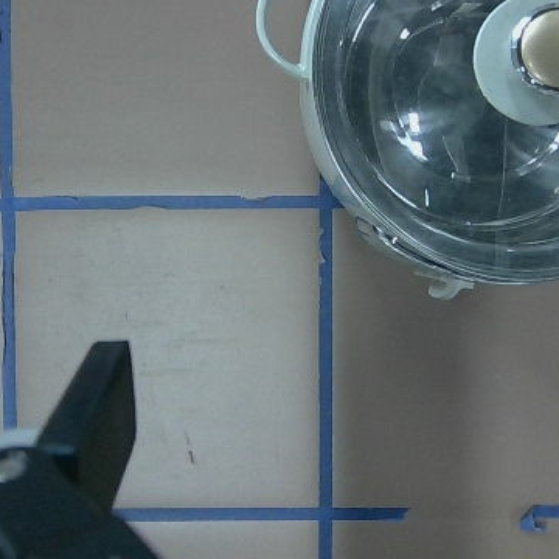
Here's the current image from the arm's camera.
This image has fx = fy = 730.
For the TCP to reach the lid at x=527, y=58, what translation is needed in the TCP frame? No need to be exact.
=> 9 cm right; 6 cm up; 21 cm forward.
